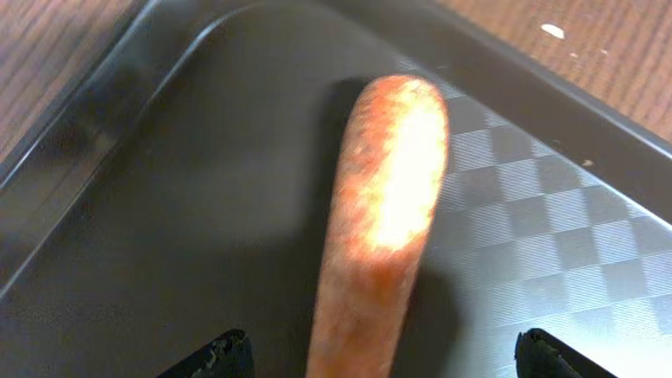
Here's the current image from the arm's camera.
how far left right up down to get on the black tray at (161, 243)
[centimetres] Format: JSON Use signs: + is left and up.

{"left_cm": 7, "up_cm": 1}

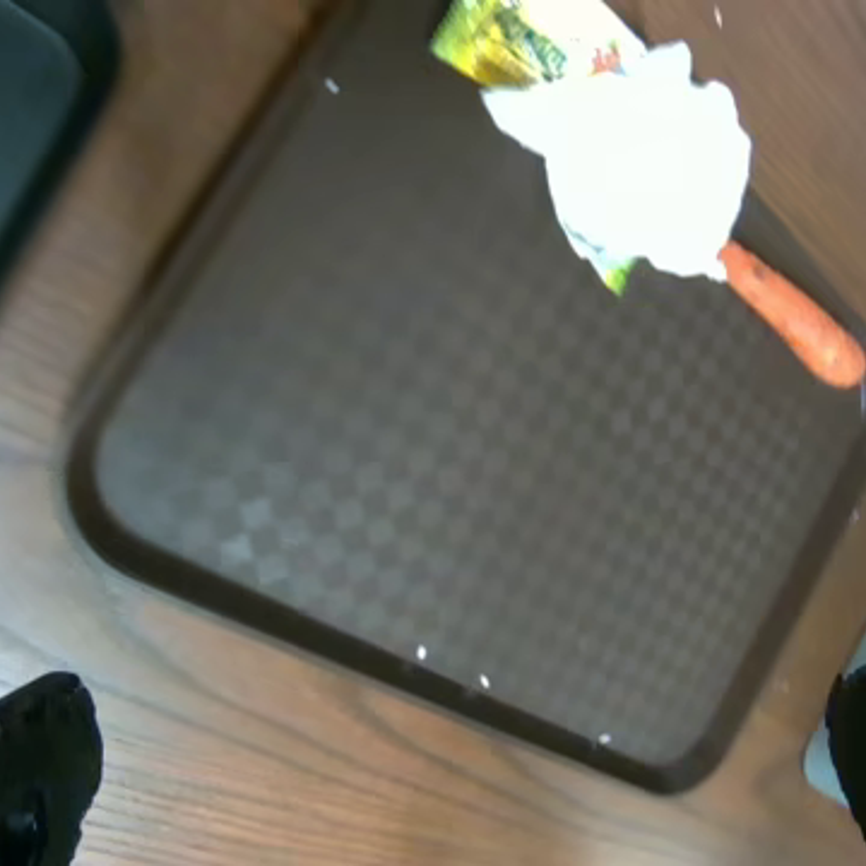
how far left right up down to get on the white tissue at (636, 135)
[centimetres] Format: JSON Count left and up as positive.

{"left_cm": -8, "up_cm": 4}

